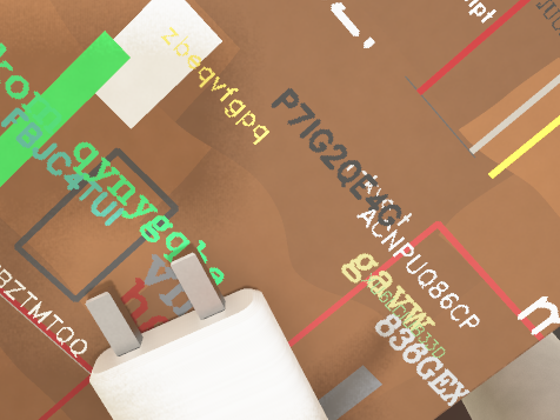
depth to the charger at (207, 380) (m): 0.150
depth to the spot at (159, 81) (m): 0.142
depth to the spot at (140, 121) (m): 0.145
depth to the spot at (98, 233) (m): 0.153
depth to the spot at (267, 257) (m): 0.157
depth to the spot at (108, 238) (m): 0.153
